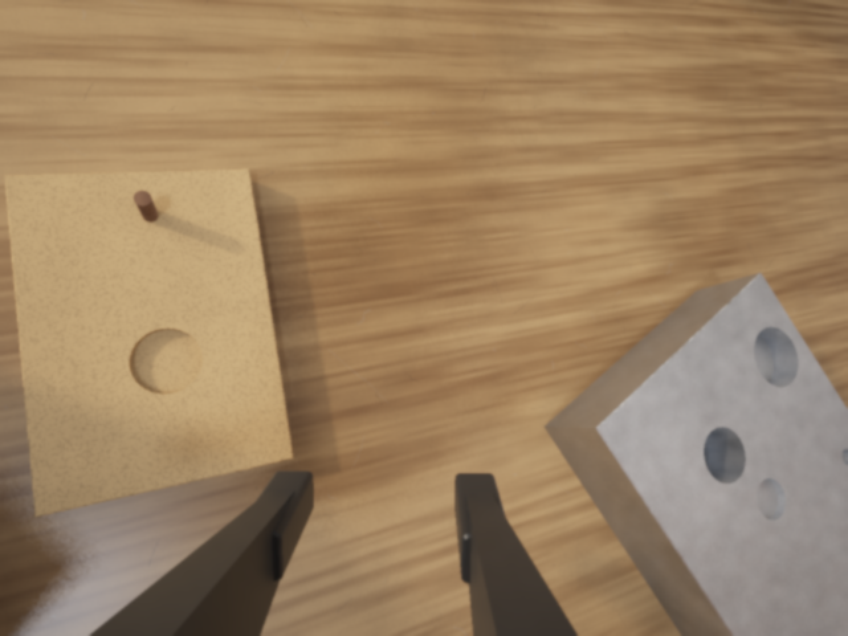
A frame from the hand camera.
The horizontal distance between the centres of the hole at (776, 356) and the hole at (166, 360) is 248 millimeters.
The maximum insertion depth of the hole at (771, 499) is 3 millimeters.
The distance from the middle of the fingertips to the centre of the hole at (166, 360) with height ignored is 70 millimeters.
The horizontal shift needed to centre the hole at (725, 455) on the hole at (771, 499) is 29 millimeters.
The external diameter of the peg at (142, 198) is 5 millimeters.
